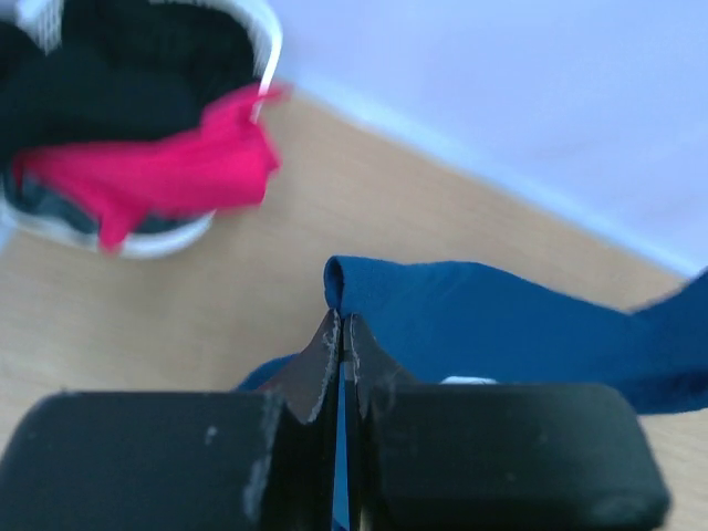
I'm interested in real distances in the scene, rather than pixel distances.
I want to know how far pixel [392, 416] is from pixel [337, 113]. The distance from pixel [392, 416] to pixel [337, 113] is 62.9 centimeters.
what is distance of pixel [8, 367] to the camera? The distance between the lens and pixel [8, 367] is 39.8 centimeters.
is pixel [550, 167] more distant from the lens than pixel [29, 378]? yep
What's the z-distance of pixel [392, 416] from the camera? Pixel [392, 416] appears at a camera distance of 3.6 centimeters.
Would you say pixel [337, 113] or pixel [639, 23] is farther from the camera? Depth comparison of pixel [337, 113] and pixel [639, 23]: the farther is pixel [337, 113].
